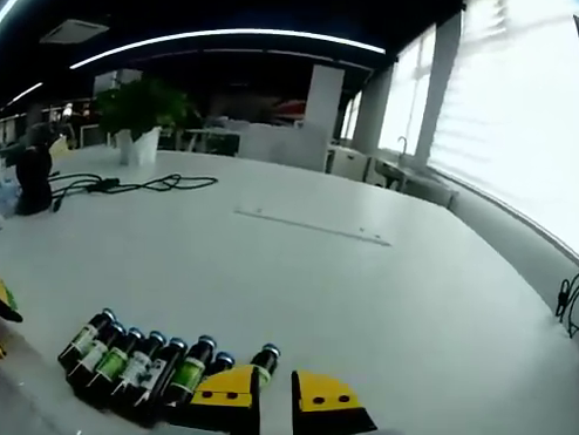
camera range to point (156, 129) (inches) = 29.8
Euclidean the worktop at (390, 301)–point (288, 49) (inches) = 209.9
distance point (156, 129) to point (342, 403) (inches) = 36.6
